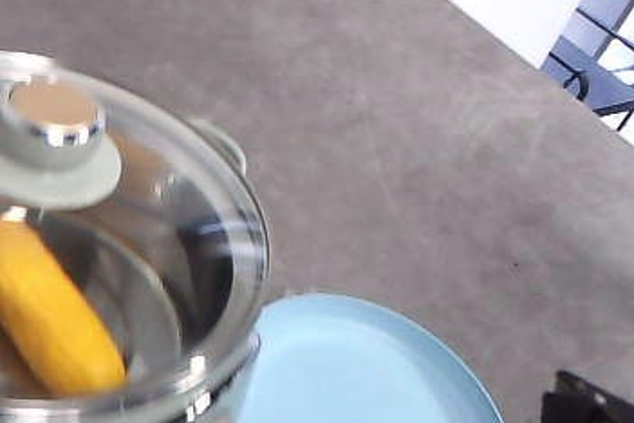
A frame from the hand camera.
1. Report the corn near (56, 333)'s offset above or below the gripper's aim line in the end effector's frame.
11.7 centimeters down
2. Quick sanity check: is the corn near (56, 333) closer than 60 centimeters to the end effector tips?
yes
